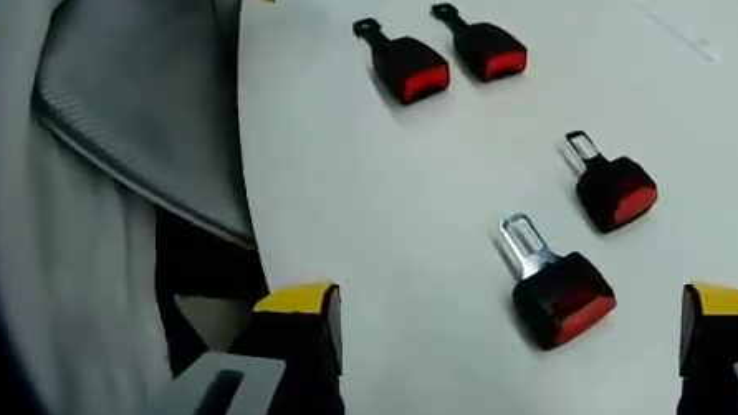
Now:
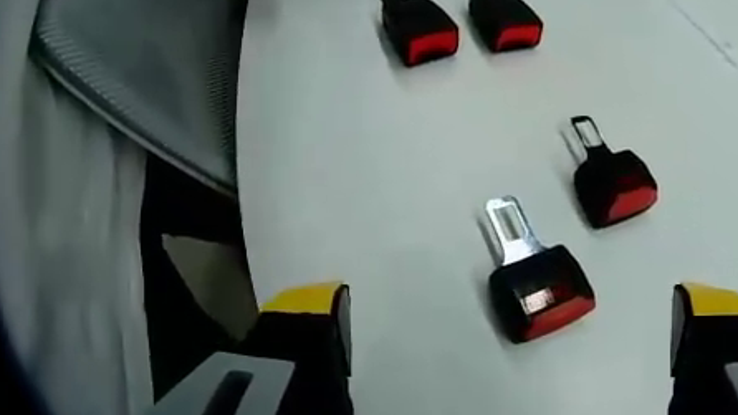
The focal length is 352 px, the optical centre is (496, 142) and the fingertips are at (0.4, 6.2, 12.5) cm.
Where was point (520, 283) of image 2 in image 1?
[543, 293]
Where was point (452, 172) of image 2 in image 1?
[462, 199]
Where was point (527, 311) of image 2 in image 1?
[554, 318]
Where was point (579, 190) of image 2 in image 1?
[584, 200]
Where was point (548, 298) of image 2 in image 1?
[572, 302]
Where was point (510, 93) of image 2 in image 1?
[504, 118]
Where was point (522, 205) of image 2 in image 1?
[532, 221]
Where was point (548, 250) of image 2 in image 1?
[564, 258]
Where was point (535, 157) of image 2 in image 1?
[538, 176]
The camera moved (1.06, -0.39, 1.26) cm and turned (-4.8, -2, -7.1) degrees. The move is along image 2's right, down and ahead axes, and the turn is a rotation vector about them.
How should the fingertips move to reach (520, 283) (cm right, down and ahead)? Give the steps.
In image 1: (543, 293)
Lens distortion: too large to triangulate
Estimated depth ≈ 18.4 cm
Right of the camera ≈ 1.3 cm
Down from the camera ≈ 7.9 cm
From the fingertips = (right, down, depth) - fingertips = (1.3, 7.9, 18.4) - (0.4, 6.2, 12.5) = (0.9, 1.7, 5.9) cm
Would the fingertips close on that exact spot? no
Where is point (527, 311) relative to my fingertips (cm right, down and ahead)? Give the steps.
In image 1: (554, 318)
Lens distortion: too large to triangulate
Estimated depth ≈ 17.3 cm
Right of the camera ≈ 1.7 cm
Down from the camera ≈ 9.1 cm
From the fingertips = (right, down, depth) - fingertips = (1.7, 9.1, 17.3) - (0.4, 6.2, 12.5) = (1.3, 2.9, 4.8) cm
Would the fingertips close on that exact spot? no
